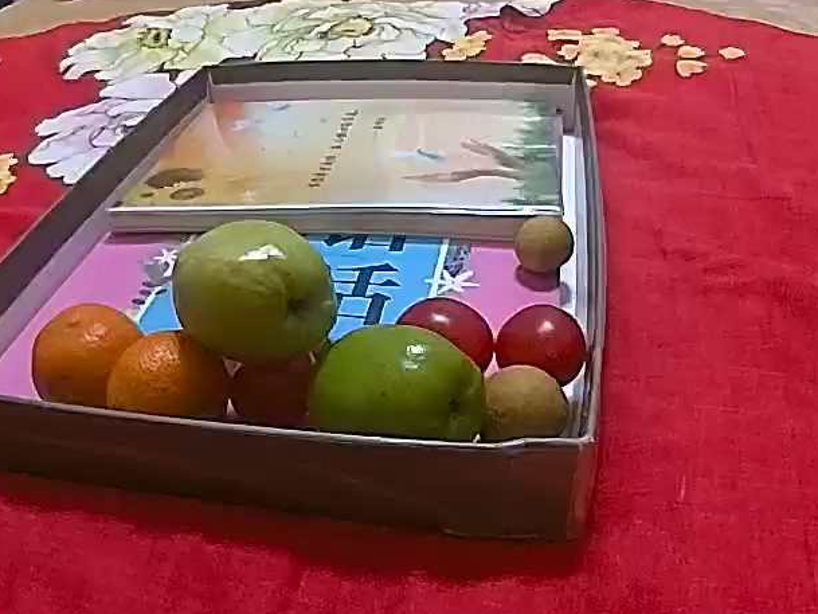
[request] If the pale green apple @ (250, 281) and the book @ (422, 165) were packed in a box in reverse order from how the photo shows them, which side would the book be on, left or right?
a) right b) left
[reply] b
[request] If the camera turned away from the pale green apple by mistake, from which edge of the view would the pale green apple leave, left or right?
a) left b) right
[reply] a
